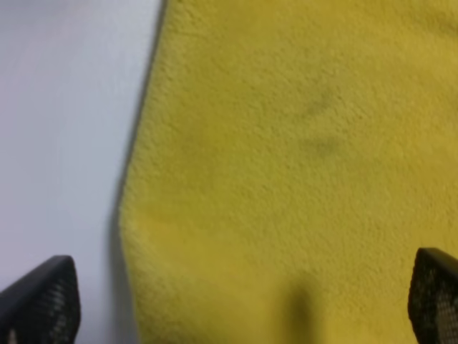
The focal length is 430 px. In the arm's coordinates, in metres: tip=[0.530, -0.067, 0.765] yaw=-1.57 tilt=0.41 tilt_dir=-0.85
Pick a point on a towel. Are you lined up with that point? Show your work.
Towel: at (293, 172)
Going straight down, the gripper lands at: (217, 258)
Error right in the picture ~ 0.029 m
Error up in the picture ~ 0.027 m
Picture right, in the arm's axes = (cos(yaw), sin(yaw)) = (cos(-1.57), sin(-1.57)) = (0.001, -1.000)
Picture up, in the arm's axes = (-sin(yaw), cos(yaw)) = (1.000, 0.001)
Move = error right * picture right + error up * picture up = 0.029 * (0.001, -1.000) + 0.027 * (1.000, 0.001) = (0.027, -0.029) m
New position = tip + move = (0.530, -0.067) + (0.027, -0.029) = (0.557, -0.096) m
Length of the move = sqrt(0.027**2 + (-0.029)**2) = 0.040 m
Lined up (within 0.02 m)? 0.040 >= 0.02, so no
